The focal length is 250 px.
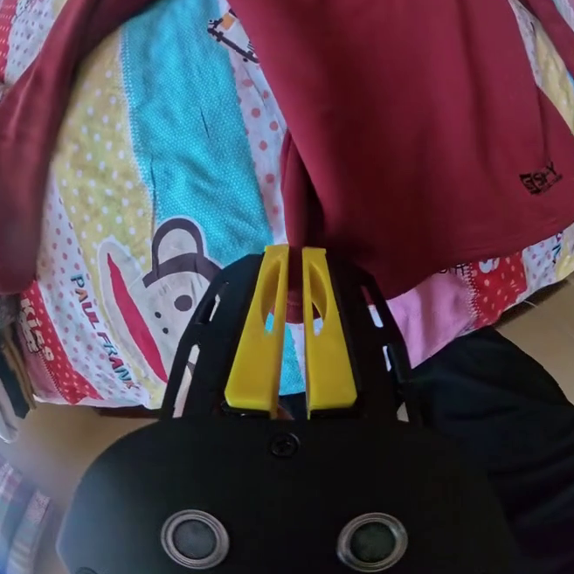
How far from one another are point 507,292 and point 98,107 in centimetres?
50.5

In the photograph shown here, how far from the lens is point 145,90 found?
156 mm

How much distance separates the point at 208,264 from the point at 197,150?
10.1cm

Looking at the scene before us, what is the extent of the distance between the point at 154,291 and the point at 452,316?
31.7cm

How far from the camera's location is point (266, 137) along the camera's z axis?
7.14 inches

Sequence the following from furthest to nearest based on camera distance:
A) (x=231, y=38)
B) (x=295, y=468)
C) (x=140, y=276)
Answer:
(x=140, y=276), (x=231, y=38), (x=295, y=468)

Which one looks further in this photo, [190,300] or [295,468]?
[190,300]

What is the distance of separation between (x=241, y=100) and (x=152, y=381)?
32.3 cm

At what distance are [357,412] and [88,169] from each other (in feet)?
0.931

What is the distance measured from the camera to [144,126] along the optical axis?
0.168 metres

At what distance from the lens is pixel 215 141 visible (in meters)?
0.178

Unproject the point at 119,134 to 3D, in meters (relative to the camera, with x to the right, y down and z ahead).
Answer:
(-0.158, -0.135, 0.168)

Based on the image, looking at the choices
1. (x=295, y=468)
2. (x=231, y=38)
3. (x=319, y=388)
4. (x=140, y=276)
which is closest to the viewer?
(x=295, y=468)

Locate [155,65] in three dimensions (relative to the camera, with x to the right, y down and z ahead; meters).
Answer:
(-0.125, -0.196, 0.147)

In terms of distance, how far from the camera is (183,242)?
212 millimetres

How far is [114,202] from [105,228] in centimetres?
2.9

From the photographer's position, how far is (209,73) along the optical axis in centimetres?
15.6

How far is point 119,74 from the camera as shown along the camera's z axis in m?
0.142

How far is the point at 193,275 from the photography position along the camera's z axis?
0.731 feet

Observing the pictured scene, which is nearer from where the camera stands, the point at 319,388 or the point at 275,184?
the point at 319,388

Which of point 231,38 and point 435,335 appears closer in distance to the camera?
point 231,38

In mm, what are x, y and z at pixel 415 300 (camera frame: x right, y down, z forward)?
(131, 17, 232)

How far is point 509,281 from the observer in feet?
0.763
